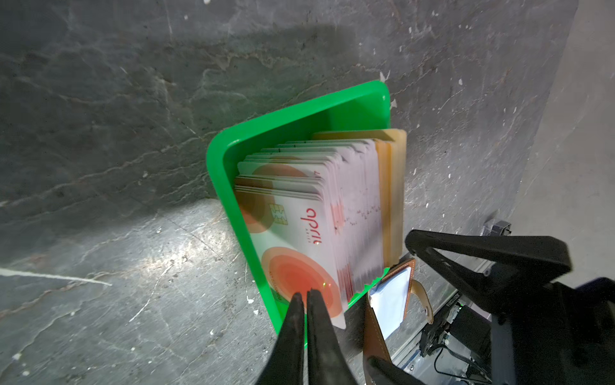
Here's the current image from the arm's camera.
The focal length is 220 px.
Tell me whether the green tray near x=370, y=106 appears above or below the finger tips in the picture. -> above
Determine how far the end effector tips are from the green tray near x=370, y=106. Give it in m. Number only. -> 0.099
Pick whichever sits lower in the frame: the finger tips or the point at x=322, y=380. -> the point at x=322, y=380
